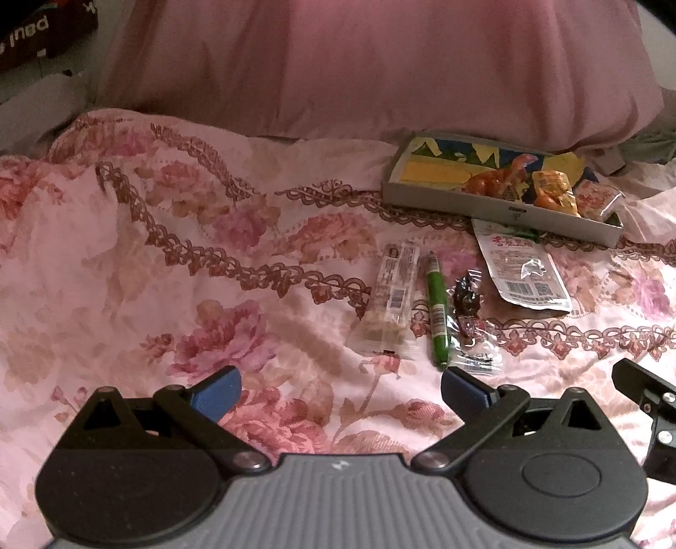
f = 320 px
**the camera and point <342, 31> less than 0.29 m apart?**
no

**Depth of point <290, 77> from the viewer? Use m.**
0.614

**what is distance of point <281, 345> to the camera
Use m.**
0.288

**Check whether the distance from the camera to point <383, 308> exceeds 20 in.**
no

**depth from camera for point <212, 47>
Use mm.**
571

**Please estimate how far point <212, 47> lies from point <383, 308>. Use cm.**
79.9

